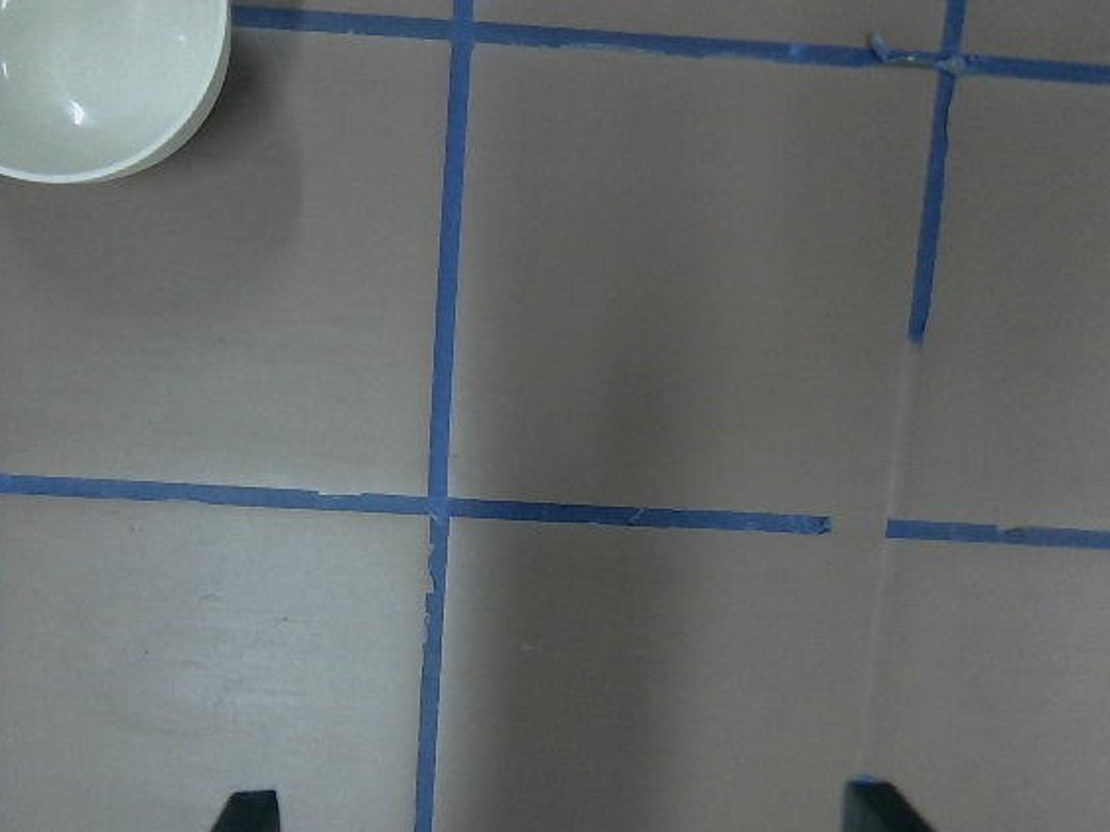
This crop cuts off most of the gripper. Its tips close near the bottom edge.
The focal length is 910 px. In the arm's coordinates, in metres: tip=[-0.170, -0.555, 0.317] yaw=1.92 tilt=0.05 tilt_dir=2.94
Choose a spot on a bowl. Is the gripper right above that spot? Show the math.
Bowl: pixel (66, 79)
Going straight down, the gripper lands at: (496, 543)
Offset right in the image: about -0.207 m
Offset up in the image: about 0.238 m
Image right, in the arm's axes = (cos(yaw), sin(yaw)) = (cos(1.92), sin(1.92)) = (-0.342, 0.940)
Image up, in the arm's axes = (-sin(yaw), cos(yaw)) = (-0.940, -0.342)
Move = offset right * image right + offset up * image up = -0.207 * (-0.342, 0.940) + 0.238 * (-0.940, -0.342) = (-0.153, -0.276) m
Goal = tip + move = (-0.170, -0.555) + (-0.153, -0.276) = (-0.323, -0.831) m
Distance to move = sqrt((-0.153)^2 + (-0.276)^2) = 0.316 m
Lined up (within 0.02 m)? 0.316 >= 0.02, so no
